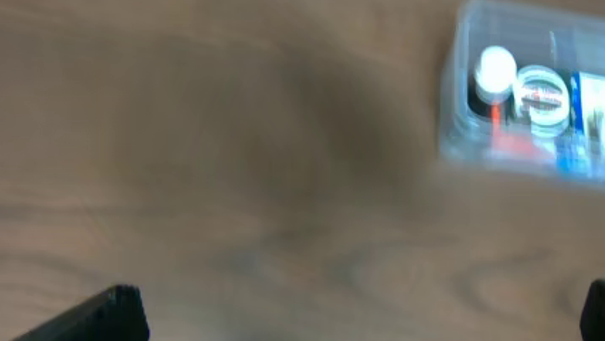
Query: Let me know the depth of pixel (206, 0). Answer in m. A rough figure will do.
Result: 0.52 meters
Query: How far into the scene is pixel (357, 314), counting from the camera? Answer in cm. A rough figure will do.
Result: 40 centimeters
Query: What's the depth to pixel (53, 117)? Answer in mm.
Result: 462 millimeters
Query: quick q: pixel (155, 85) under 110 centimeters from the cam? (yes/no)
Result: Yes
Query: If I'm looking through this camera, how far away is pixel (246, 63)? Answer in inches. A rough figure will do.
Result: 19 inches
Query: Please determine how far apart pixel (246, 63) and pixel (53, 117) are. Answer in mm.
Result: 190 millimeters
